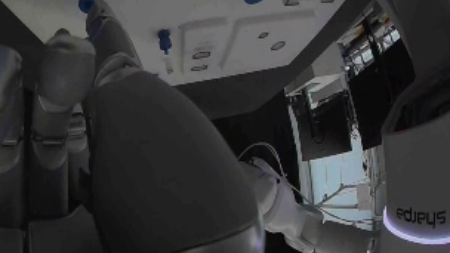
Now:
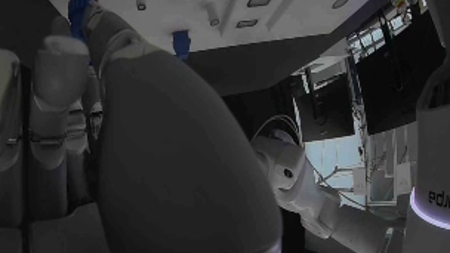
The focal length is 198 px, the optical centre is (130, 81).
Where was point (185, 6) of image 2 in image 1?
[149, 61]
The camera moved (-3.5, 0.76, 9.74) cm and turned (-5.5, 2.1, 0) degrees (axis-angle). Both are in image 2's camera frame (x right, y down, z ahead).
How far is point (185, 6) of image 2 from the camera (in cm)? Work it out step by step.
Same point in image 1: (149, 61)
Lens distortion: too large to triangulate
Depth ~ 17.7 cm
